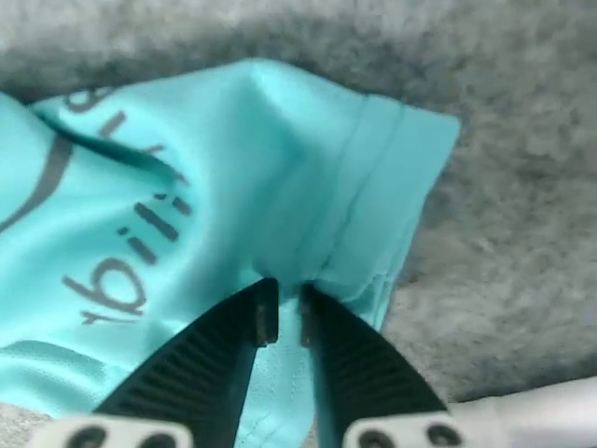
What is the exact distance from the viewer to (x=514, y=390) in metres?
0.144

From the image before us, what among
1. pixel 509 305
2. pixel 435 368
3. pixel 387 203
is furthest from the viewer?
pixel 435 368

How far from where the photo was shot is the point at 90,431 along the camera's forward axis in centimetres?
7.1

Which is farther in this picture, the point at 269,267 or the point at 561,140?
the point at 269,267

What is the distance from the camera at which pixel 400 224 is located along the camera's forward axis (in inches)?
3.84

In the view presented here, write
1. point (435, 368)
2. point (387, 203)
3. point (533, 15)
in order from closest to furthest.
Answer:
point (533, 15) → point (387, 203) → point (435, 368)

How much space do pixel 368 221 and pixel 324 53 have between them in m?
0.038

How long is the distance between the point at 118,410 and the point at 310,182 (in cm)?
6.0

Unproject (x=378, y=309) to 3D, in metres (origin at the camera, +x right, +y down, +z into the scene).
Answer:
(0.020, 0.024, 0.119)

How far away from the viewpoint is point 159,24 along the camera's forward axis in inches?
3.11

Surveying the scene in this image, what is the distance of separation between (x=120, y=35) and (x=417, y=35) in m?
0.056

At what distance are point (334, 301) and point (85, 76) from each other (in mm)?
78

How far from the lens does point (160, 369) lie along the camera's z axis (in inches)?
3.56

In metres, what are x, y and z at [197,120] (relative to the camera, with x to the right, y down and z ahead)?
(-0.022, -0.020, 0.082)

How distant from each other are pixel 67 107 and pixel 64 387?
0.099 m

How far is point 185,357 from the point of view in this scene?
3.72 inches

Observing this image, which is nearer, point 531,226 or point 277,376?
point 531,226

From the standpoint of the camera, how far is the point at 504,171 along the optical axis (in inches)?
3.55

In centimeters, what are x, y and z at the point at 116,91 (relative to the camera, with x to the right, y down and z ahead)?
(-3.8, -2.6, 8.4)

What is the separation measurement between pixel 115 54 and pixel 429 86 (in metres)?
0.062

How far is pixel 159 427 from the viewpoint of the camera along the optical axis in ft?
0.242

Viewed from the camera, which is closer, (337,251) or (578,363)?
(337,251)

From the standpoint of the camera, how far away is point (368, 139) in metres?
0.085
